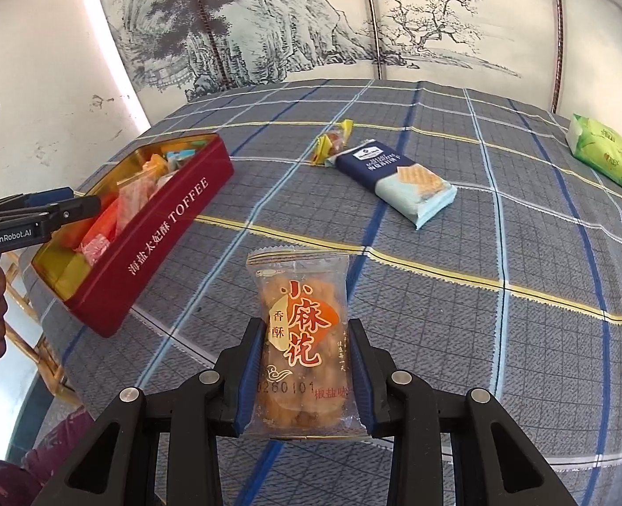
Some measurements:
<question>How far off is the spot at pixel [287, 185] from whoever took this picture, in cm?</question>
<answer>26.1 cm</answer>
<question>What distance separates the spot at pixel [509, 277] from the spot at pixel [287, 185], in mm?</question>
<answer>212 mm</answer>
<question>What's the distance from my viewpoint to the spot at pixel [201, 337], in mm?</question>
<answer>163 mm</answer>
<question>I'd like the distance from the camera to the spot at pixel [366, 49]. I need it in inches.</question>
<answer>22.0 in</answer>
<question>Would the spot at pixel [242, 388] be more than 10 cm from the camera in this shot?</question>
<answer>no</answer>
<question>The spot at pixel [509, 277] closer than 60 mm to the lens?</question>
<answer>no</answer>
